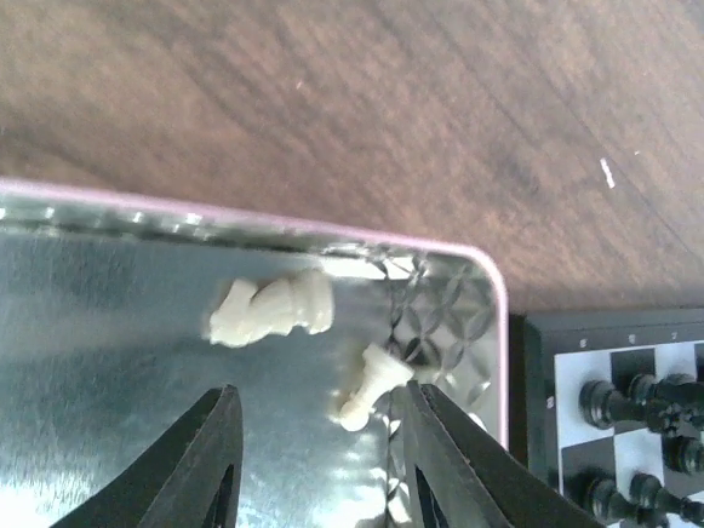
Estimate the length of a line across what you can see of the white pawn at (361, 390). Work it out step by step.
Real size ≈ 2.3 cm
Edge pixels: (340, 413), (394, 357)
Size in the image = √((394 − 340)² + (413 − 357)²) = 78 px
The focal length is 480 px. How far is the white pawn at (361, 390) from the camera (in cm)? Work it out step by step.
Depth = focal length × real size / size in the image = 480 × 2.3 / 78 = 14.2 cm
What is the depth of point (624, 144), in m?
0.233
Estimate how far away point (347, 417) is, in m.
0.138
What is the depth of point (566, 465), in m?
0.168
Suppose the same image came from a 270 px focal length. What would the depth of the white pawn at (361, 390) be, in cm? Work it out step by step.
Depth = focal length × real size / size in the image = 270 × 2.3 / 78 = 8.0 cm
